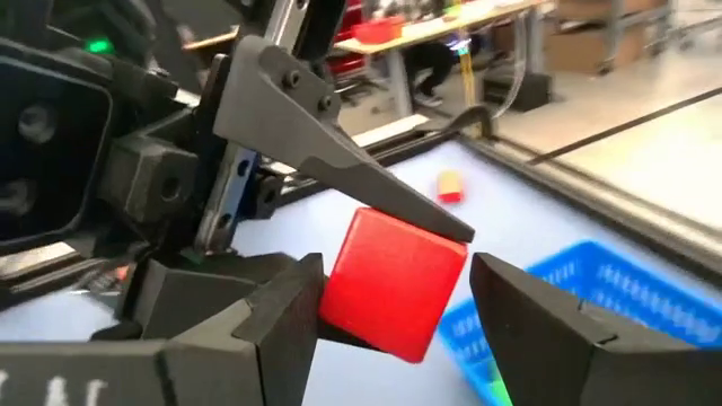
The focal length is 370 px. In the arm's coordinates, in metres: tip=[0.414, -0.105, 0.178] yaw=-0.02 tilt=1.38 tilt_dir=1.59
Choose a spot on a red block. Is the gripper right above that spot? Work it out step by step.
Red block: pixel (399, 264)
Going straight down, the gripper lands at: (398, 266)
Gap right in the picture ≈ 0.001 m
Gap up in the picture ≈ -0.008 m
Picture right, in the arm's axes = (cos(yaw), sin(yaw)) = (cos(-0.02), sin(-0.02)) = (1.000, -0.020)
Picture up, in the arm's axes = (-sin(yaw), cos(yaw)) = (0.020, 1.000)
Move = gap right × picture right + gap up × picture up = 0.001 × (1.000, -0.020) + (-0.008) × (0.020, 1.000) = (0.001, -0.008) m
Goal = tip + move = (0.414, -0.105) + (0.001, -0.008) = (0.415, -0.113) m
Distance to move = √(0.001² + (-0.008)²) = 0.008 m
Lined up (within 0.02 m)? 0.008 < 0.02, so yes
